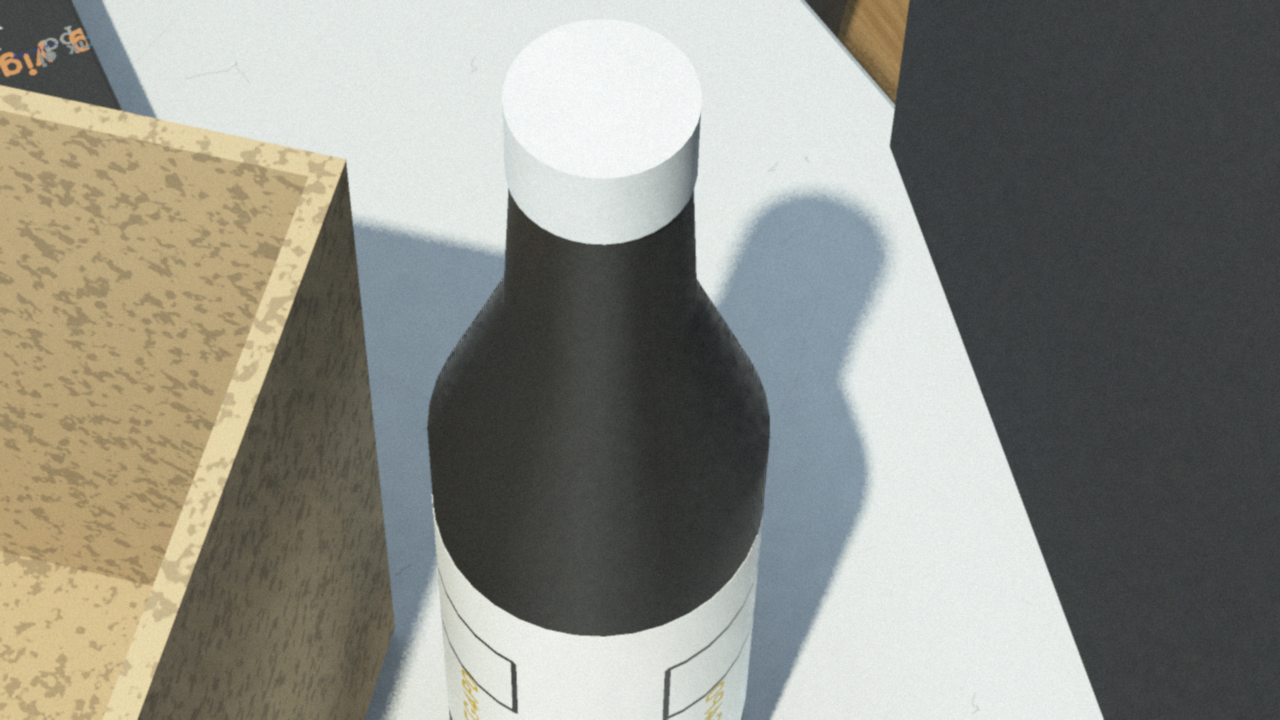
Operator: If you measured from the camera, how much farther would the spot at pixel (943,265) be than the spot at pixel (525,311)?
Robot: 12 cm
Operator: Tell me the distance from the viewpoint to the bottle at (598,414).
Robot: 52 cm
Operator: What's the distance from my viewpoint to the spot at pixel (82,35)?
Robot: 73 cm
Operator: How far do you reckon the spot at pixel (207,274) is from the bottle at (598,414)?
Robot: 10 cm
